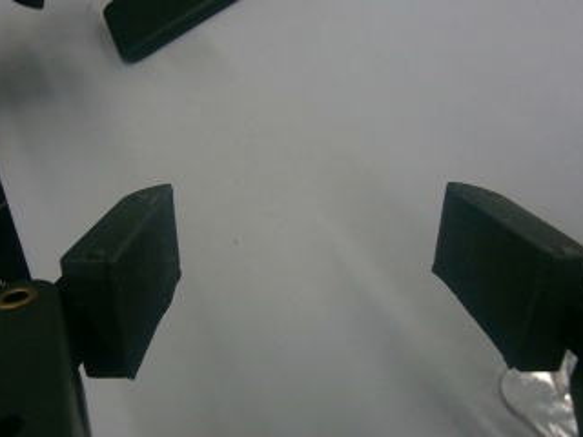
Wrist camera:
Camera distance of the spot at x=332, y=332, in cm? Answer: 17.6 centimetres.
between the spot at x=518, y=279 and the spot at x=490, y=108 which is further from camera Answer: The spot at x=490, y=108.
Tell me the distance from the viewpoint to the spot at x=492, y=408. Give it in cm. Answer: 14.9 centimetres.
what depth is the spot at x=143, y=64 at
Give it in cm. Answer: 29.6 centimetres.
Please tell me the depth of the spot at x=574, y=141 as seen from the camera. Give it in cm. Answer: 18.4 centimetres.
